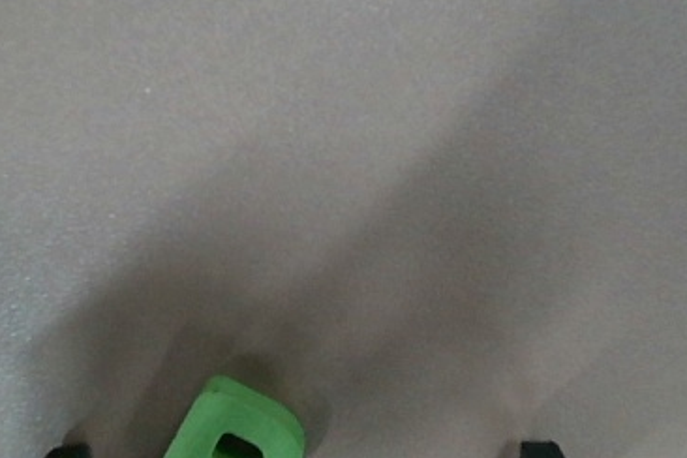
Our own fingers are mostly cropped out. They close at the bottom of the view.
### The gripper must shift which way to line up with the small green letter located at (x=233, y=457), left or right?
left

